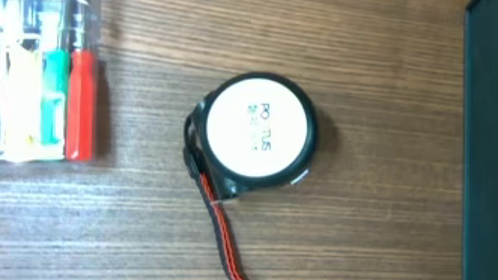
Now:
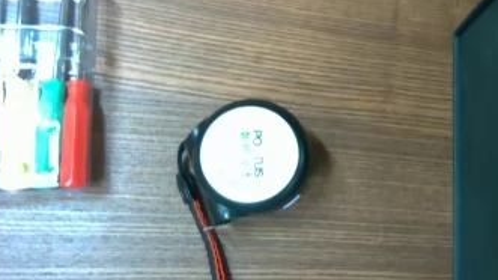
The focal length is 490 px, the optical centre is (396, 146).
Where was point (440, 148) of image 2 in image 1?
[449, 124]
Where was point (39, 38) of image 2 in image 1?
[43, 8]
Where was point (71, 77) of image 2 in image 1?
[76, 48]
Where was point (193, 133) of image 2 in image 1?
[199, 106]
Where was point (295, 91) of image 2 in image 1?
[303, 65]
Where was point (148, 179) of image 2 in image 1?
[154, 153]
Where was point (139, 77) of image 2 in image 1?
[144, 49]
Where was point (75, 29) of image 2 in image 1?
out of view
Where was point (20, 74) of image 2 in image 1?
[24, 44]
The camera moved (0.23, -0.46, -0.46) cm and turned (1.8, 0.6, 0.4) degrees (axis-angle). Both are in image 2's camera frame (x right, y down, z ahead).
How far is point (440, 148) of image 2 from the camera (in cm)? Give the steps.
Same point in image 1: (449, 124)
Lens distortion: small
Corrected for the turn = (449, 124) rotated by (-1.8, -0.6, -0.4) degrees = (444, 139)
Shift in y = 139 - 148 = -9 px, too small to triangulate
Estimated depth ~ 28.6 cm
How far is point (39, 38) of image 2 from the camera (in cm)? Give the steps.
Same point in image 1: (43, 8)
Lens distortion: too large to triangulate
Estimated depth ~ 23.3 cm
